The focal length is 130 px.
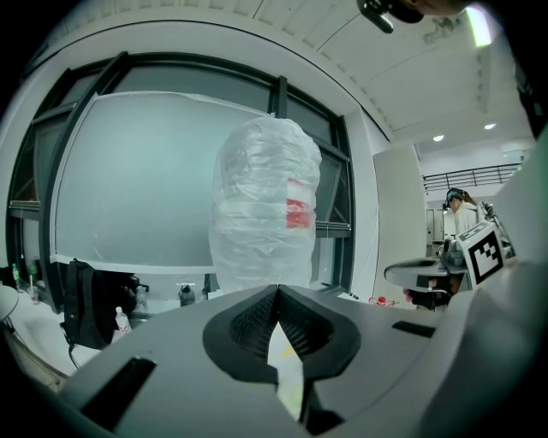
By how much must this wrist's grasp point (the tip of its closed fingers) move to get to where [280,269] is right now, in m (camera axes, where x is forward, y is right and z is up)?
(0.118, 0.000, -0.036)

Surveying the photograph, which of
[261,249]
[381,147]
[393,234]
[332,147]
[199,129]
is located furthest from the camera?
[381,147]

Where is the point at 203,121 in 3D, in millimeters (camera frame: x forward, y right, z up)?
(694, -498, 674)

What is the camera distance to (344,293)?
1.21 metres

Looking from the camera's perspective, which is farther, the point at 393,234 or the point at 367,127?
the point at 367,127

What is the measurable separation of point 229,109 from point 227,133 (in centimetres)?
23.4

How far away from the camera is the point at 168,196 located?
61.8cm

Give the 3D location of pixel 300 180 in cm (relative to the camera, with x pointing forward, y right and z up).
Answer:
(25.7, 5.1, 8.0)

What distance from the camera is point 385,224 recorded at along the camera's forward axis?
0.99m

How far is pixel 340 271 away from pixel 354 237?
0.43 m

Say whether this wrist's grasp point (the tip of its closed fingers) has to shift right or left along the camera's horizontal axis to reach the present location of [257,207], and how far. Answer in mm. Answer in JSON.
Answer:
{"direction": "left", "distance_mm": 40}

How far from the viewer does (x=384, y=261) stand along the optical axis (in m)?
0.96

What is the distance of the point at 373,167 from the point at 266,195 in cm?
142.3

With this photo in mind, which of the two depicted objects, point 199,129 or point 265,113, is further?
point 265,113

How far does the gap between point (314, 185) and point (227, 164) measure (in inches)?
7.84

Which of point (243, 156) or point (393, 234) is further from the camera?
point (393, 234)

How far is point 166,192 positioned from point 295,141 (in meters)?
0.77

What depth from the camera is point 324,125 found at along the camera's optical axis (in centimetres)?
140.7

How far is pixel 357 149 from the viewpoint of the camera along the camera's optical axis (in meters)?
1.24

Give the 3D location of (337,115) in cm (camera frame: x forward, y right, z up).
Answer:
(138.0, 83.9, 143.1)

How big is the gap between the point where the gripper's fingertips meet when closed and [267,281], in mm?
126

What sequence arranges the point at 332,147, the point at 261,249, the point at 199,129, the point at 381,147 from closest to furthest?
the point at 261,249 → the point at 199,129 → the point at 332,147 → the point at 381,147

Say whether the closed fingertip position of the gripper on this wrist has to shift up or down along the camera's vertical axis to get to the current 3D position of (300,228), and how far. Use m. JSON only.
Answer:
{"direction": "up", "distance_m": 0.035}

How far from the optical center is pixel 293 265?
0.788ft

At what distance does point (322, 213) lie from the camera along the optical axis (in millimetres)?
1289

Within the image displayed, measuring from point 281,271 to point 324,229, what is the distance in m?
0.93

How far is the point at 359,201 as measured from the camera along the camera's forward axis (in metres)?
1.24
